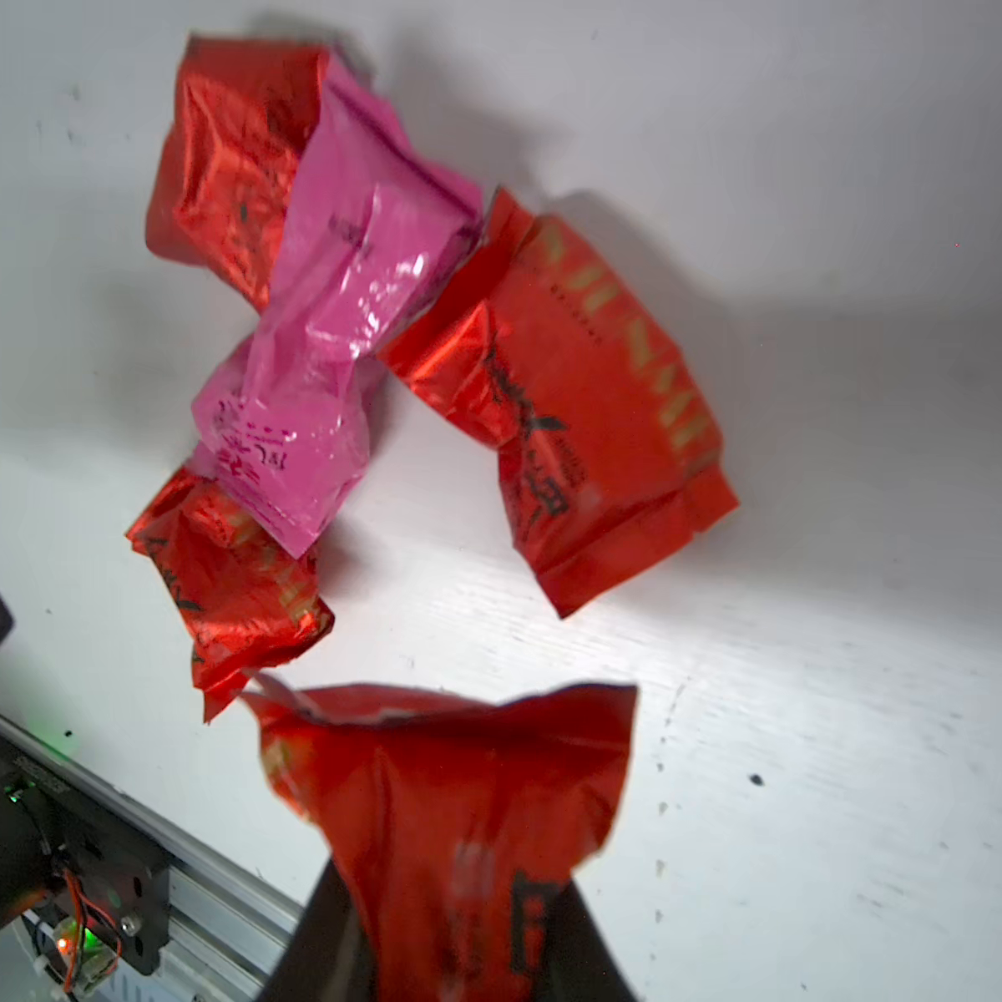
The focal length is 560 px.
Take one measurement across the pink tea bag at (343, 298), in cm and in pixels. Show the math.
Real size ≈ 10.8 cm
Edges: (256, 517), (407, 140)
Apparent size = sqrt((407 - 256)^2 + (517 - 140)^2) = 406 px
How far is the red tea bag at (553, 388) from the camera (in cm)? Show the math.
Real size ≈ 8.2 cm
Edges: (466, 262), (670, 555)
Apparent size = sqrt((670 - 466)^2 + (555 - 262)^2) = 357 px
Depth = focal length * real size / apparent size = 560 * 8.2 / 357 = 12.9 cm
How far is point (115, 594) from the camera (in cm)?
25.4
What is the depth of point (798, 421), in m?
0.13
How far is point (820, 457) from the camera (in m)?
0.13
